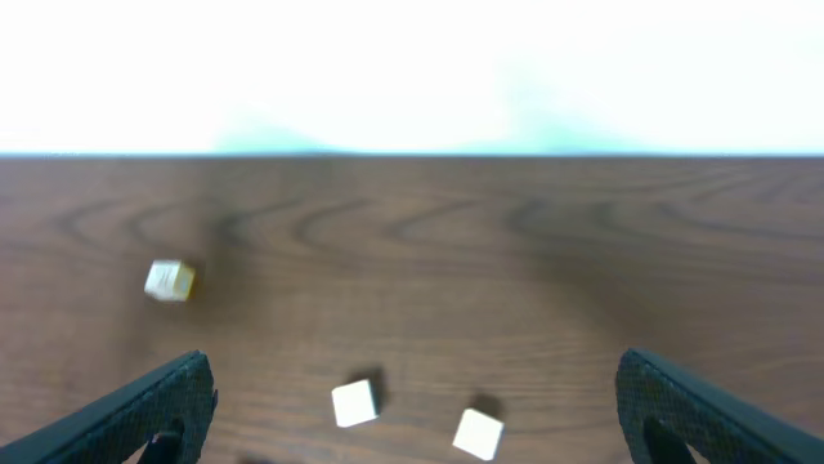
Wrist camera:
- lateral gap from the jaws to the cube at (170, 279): 24.2 centimetres to the left.
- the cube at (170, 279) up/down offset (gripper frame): 14.8 centimetres down.
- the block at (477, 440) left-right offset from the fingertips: 5.5 centimetres to the right.
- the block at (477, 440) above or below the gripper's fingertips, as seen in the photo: Below.
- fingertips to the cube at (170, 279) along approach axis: 28.7 centimetres.
